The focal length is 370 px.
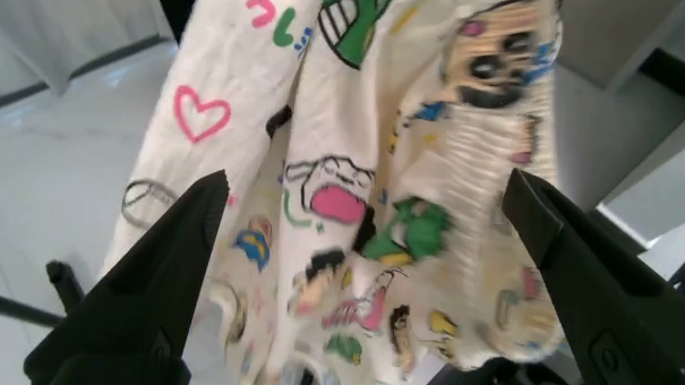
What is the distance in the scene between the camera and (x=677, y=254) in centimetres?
86.6

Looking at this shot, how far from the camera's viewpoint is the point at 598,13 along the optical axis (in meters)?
1.187

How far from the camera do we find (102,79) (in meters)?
1.146

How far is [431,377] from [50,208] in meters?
0.976

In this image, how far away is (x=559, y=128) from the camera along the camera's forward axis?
1.175 m

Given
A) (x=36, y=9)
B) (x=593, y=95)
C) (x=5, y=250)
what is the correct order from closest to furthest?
(x=5, y=250) < (x=36, y=9) < (x=593, y=95)

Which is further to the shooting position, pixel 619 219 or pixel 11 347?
pixel 619 219

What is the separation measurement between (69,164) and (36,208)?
141 mm

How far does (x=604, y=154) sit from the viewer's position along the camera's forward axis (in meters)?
1.136

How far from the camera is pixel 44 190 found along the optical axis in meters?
0.939

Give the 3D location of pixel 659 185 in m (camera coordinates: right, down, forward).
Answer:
(0.684, -0.016, 0.796)

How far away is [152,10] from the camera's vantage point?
116.0cm

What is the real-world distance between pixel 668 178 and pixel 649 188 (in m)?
0.045

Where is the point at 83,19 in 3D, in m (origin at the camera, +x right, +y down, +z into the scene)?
(-0.772, -0.515, 1.074)

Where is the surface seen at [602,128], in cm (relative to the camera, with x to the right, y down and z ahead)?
(84.3, -20.7, 119.2)

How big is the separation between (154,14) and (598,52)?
1.472 meters

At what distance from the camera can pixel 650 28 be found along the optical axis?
1118mm

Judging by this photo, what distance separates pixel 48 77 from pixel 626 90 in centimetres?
187.0

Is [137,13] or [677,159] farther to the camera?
[137,13]

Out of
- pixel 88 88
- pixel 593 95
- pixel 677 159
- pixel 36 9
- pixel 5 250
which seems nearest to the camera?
pixel 677 159

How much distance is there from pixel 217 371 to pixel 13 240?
604 mm

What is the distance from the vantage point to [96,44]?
1.127 meters

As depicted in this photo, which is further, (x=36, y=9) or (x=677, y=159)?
(x=36, y=9)
